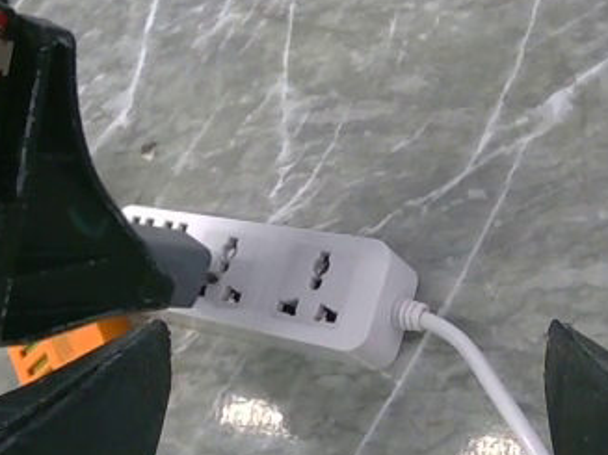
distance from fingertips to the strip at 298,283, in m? 0.164m
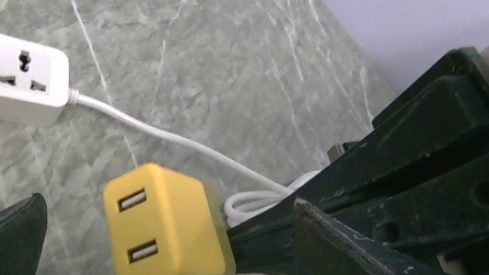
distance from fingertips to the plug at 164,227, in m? 0.014m
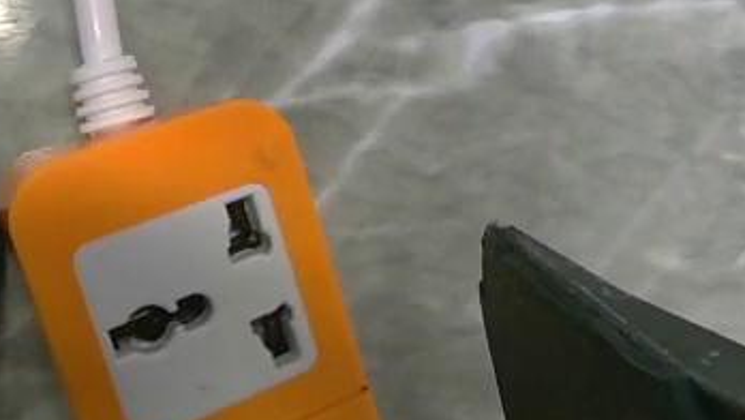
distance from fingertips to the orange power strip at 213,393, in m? 0.027m
